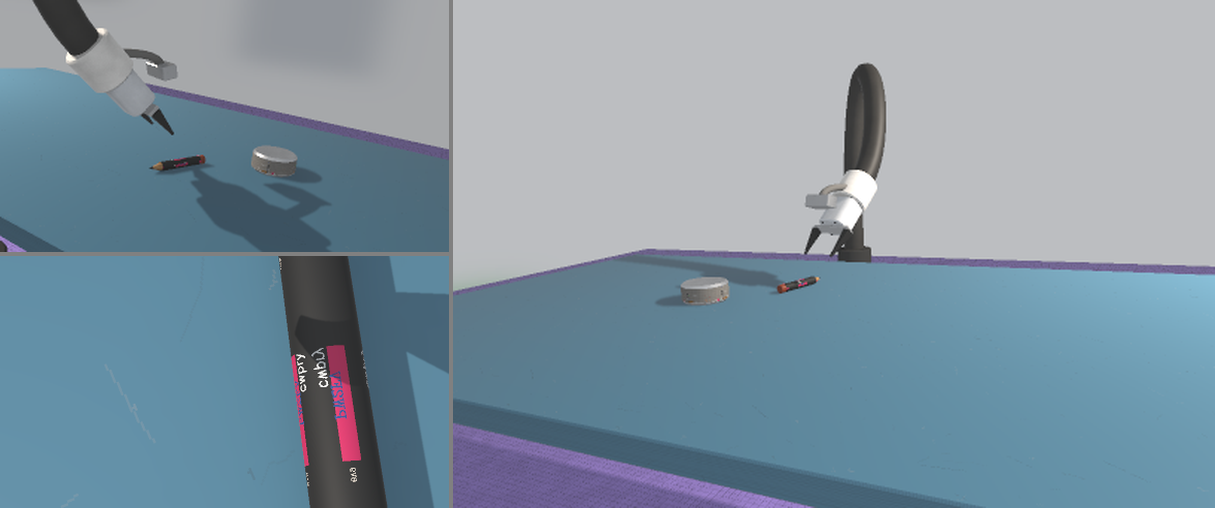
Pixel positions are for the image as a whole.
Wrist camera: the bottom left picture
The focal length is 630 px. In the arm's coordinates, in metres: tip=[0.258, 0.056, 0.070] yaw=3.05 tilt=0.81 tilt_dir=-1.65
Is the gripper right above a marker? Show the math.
Marker: pixel (332, 394)
Spot straight below the gripper: (201, 504)
Gap right in the image ≈ 0.029 m
Gap up in the image ≈ 0.023 m
Image right, in the arm's axes = (cos(yaw), sin(yaw)) = (cos(3.05), sin(3.05)) = (-0.996, 0.091)
Image up, in the arm's axes = (-sin(yaw), cos(yaw)) = (-0.091, -0.996)
Move = gap right × image right + gap up × image up = 0.029 × (-0.996, 0.091) + 0.023 × (-0.091, -0.996) = (-0.031, -0.020) m
Goal = tip + move = (0.258, 0.056) + (-0.031, -0.020) = (0.227, 0.036) m
Length of the move = √((-0.031)² + (-0.020)²) = 0.037 m
Lined up (within 0.02 m)? 0.037 ≥ 0.02, so no
